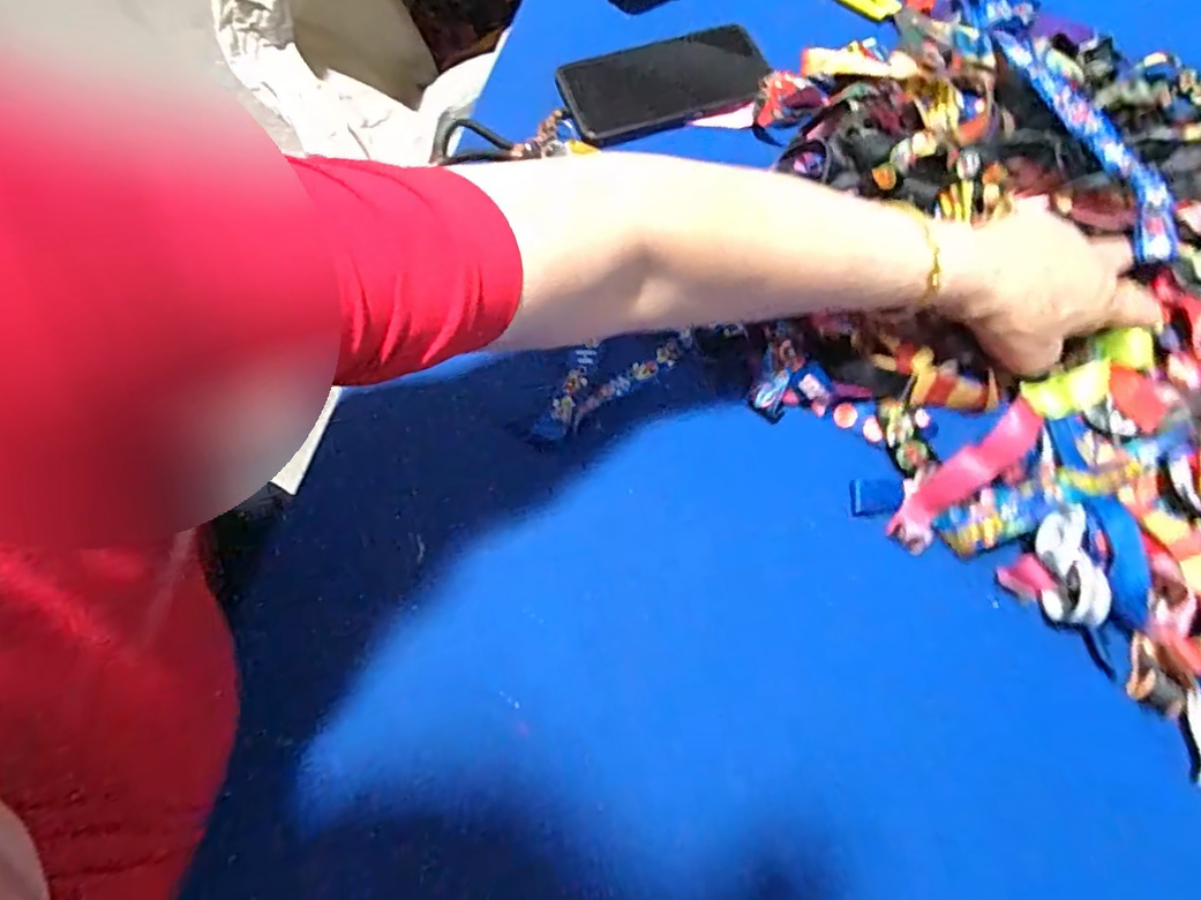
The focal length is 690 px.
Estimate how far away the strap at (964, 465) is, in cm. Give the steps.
Edges: (892, 538), (1037, 415)
Physical size ≈ 11.6 cm
Apparent size = √((1037 − 892)² + (538 − 415)²) = 190 px
Depth = focal length × physical size ÷ apparent size = 690 × 11.6 ÷ 190 = 42.1 cm
